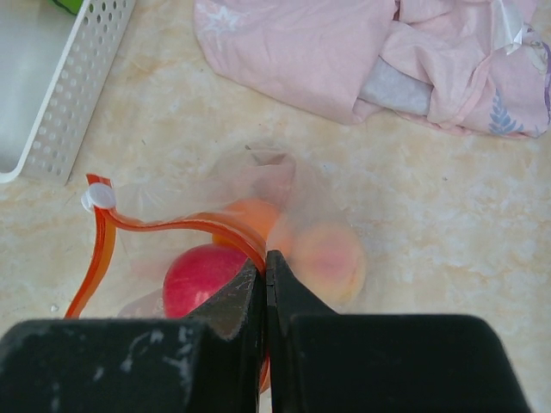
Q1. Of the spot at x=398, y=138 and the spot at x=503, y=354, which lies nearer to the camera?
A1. The spot at x=503, y=354 is closer.

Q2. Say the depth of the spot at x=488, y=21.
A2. Roughly 34.5 cm from the viewpoint.

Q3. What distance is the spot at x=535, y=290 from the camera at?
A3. Roughly 37.3 cm from the viewpoint.

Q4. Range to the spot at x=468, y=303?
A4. It's 37.0 cm away.

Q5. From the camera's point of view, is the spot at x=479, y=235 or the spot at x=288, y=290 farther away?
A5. the spot at x=479, y=235

